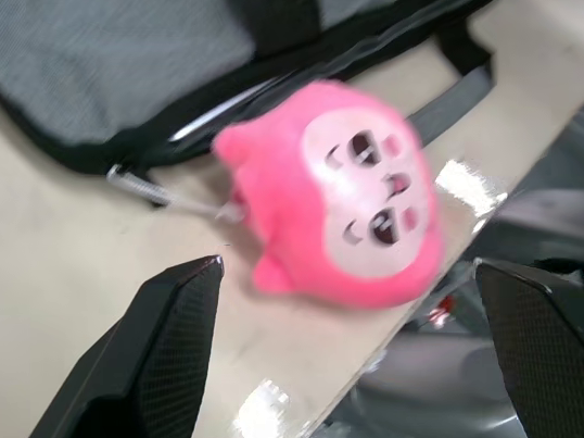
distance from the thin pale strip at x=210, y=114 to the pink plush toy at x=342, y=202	3.3 inches
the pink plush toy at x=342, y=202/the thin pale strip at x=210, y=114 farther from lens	The thin pale strip
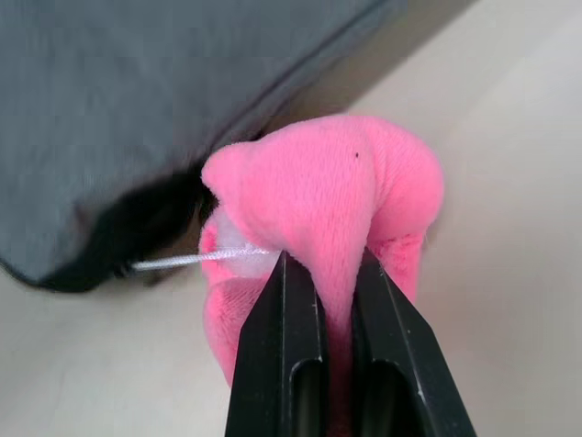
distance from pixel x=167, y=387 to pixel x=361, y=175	4.0 inches
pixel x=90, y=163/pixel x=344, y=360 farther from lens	Pixel x=90, y=163
